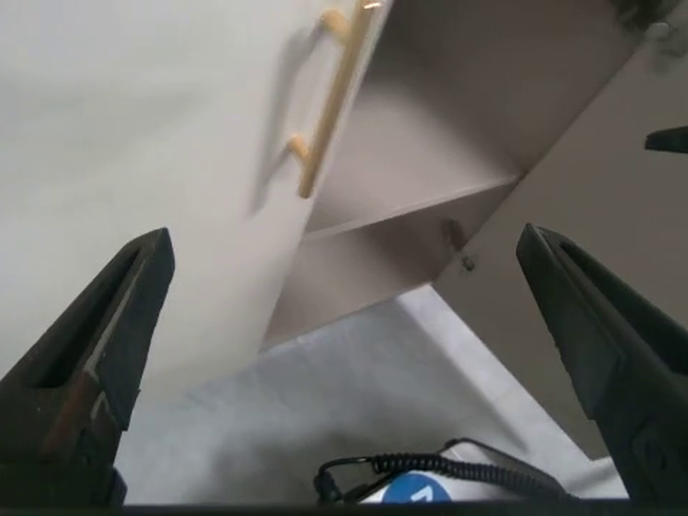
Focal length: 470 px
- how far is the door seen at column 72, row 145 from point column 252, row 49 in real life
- Roughly 11.4 centimeters in a straight line.
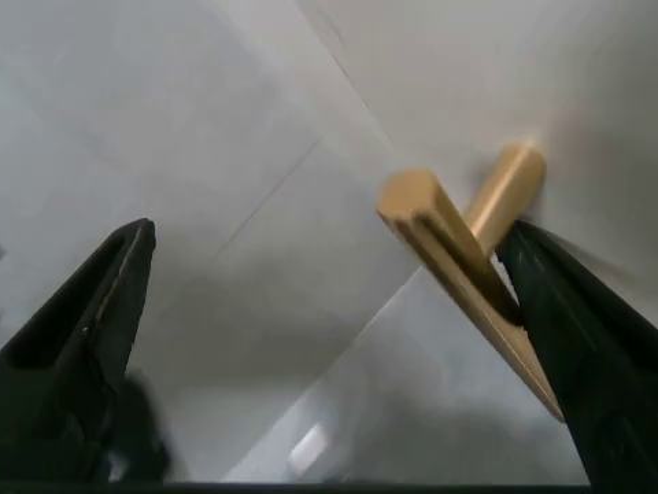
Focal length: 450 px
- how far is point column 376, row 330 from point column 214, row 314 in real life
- Roughly 34.8 centimeters in a straight line.
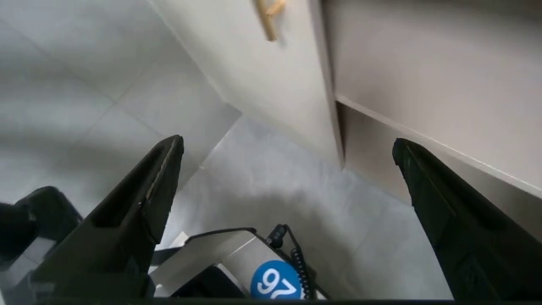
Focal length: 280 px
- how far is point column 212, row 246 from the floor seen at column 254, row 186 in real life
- Roughly 31.7 centimeters in a straight line.
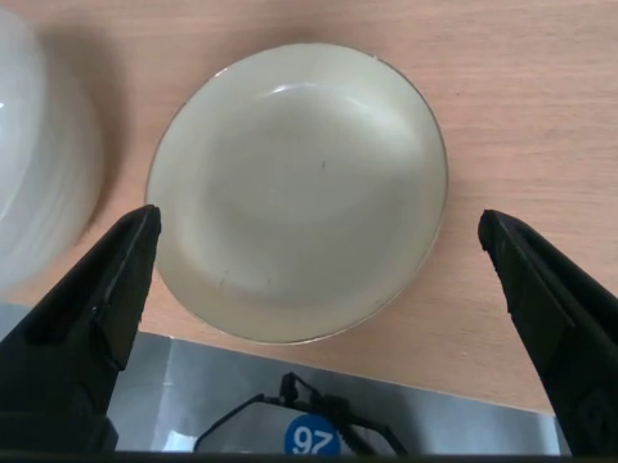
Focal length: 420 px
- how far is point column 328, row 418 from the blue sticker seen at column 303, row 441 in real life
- Roughly 6.1 centimeters in a straight line.
